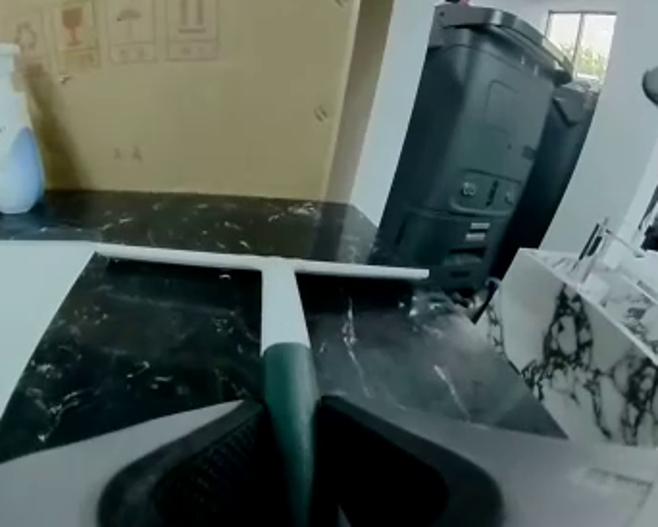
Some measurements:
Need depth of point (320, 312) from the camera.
Depth: 7 in.

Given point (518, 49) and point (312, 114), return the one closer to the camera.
It looks like point (312, 114) is nearer.

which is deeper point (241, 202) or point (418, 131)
Point (418, 131).

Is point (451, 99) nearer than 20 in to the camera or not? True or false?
False.

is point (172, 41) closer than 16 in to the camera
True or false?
True.

